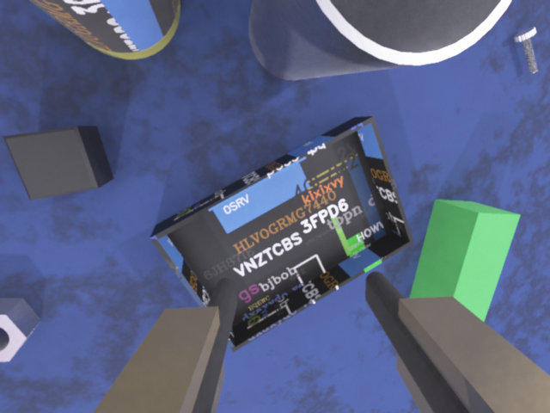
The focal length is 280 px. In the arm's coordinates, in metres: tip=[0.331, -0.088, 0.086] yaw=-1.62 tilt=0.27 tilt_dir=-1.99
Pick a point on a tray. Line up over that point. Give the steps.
Tray: at (290, 229)
Going straight down, the gripper lands at: (270, 242)
Gap right in the picture ≈ 0.016 m
Gap up in the picture ≈ 0.008 m
Picture right, in the arm's axes = (cos(yaw), sin(yaw)) = (cos(-1.62), sin(-1.62)) = (-0.049, -0.999)
Picture up, in the arm's axes = (-sin(yaw), cos(yaw)) = (0.999, -0.049)
Move = gap right · picture right + gap up · picture up = 0.016 · (-0.049, -0.999) + 0.008 · (0.999, -0.049) = (0.007, -0.016) m
Goal = tip + move = (0.331, -0.088) + (0.007, -0.016) = (0.338, -0.104) m
Distance to move = √(0.007² + (-0.016)²) = 0.017 m
Already lined up (within 0.02 m)? 0.017 < 0.02, so yes
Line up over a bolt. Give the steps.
Bolt: at (528, 46)
Going straight down, the gripper lands at: (270, 242)
Gap right in the picture ≈ 0.206 m
Gap up in the picture ≈ 0.130 m
Picture right, in the arm's axes = (cos(yaw), sin(yaw)) = (cos(-1.62), sin(-1.62)) = (-0.049, -0.999)
Picture up, in the arm's axes = (-sin(yaw), cos(yaw)) = (0.999, -0.049)
Move = gap right · picture right + gap up · picture up = 0.206 · (-0.049, -0.999) + 0.130 · (0.999, -0.049) = (0.120, -0.212) m
Goal = tip + move = (0.331, -0.088) + (0.120, -0.212) = (0.451, -0.300) m
Distance to move = √(0.120² + (-0.212)²) = 0.244 m
Already lined up (within 0.02 m)? 0.244 ≥ 0.02, so no
